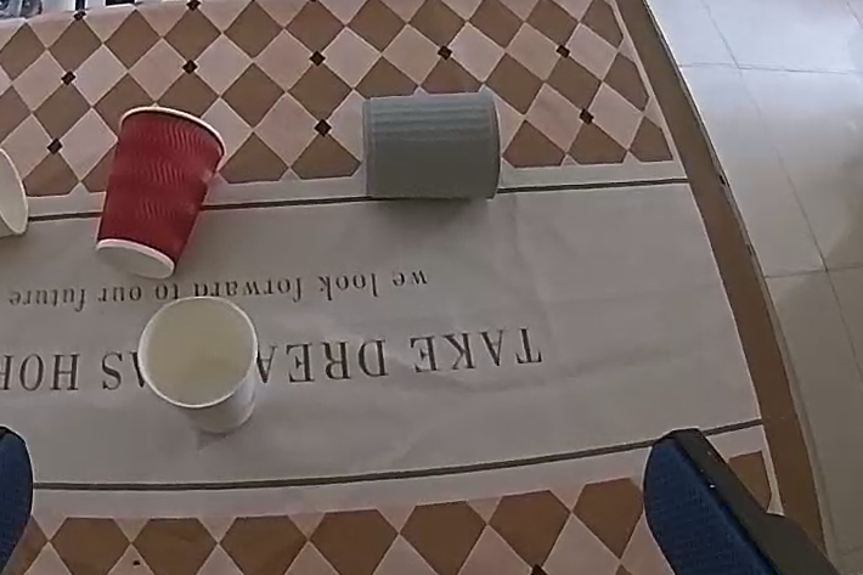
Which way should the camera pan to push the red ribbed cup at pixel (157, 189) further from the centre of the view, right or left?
right
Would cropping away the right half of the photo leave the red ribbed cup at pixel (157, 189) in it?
yes
